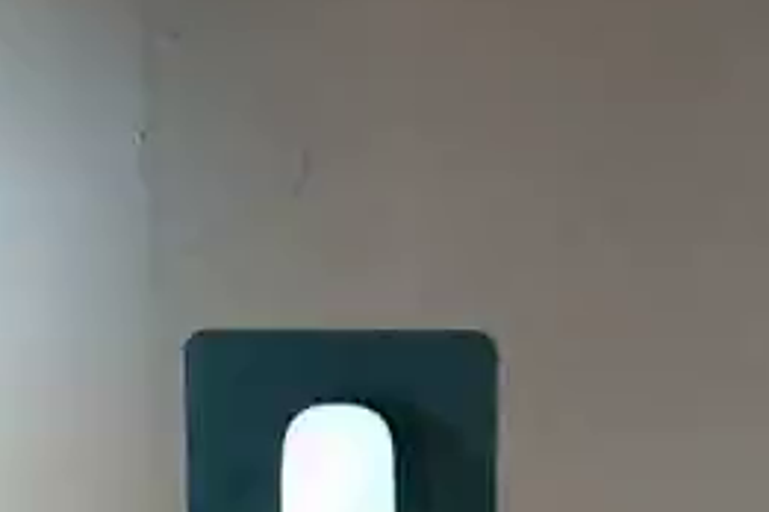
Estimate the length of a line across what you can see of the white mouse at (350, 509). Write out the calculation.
Actual size ~ 5.9 cm
Edge pixels: (281, 509), (396, 509)
Apparent size = 396 - 281 = 115 px
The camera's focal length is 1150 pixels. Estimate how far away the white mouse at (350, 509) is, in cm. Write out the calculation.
Depth = focal length * actual size / apparent size = 1150 * 5.9 / 115 = 59.0 cm
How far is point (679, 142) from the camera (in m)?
0.582
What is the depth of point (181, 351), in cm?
60.0
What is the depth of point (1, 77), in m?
0.589
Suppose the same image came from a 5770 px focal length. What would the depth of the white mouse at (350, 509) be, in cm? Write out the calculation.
Depth = focal length * actual size / apparent size = 5770 * 5.9 / 115 = 296.0 cm
